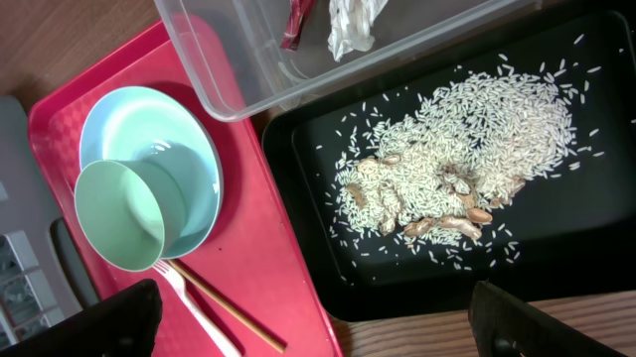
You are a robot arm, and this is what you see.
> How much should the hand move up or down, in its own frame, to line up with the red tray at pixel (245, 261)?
You'd move 15.1 centimeters down.
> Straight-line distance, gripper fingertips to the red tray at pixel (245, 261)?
Distance is 26.2 centimeters.
